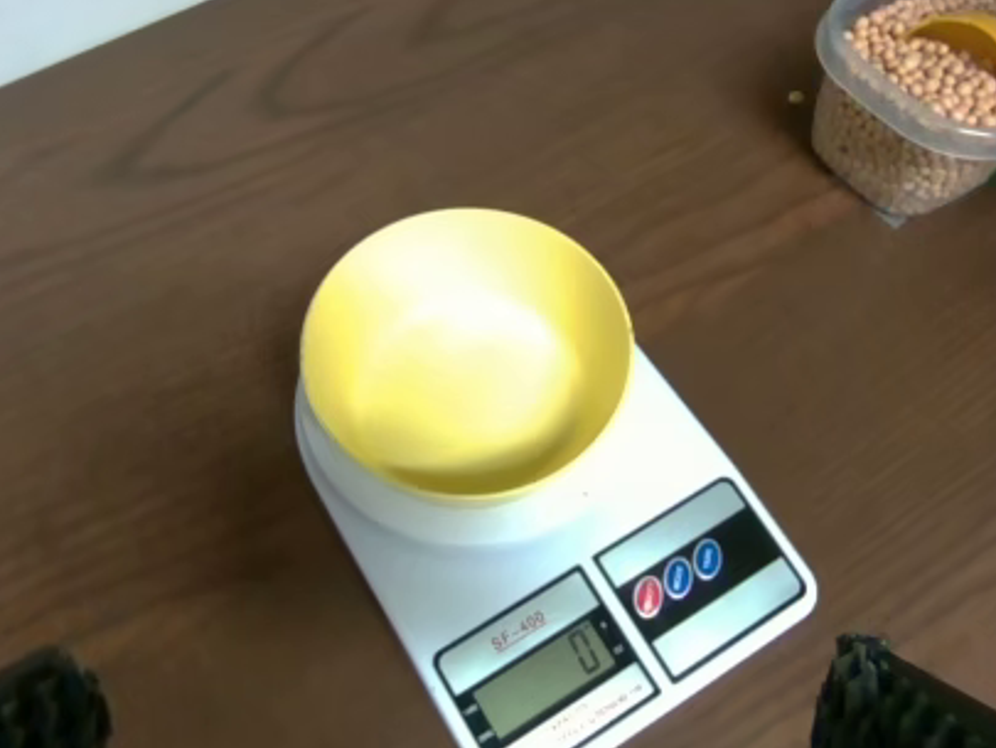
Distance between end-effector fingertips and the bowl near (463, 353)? about 24.2 centimetres
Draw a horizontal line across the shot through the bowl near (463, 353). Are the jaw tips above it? no
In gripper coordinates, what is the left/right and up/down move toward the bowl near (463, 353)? right: 0.1 centimetres / down: 5.1 centimetres
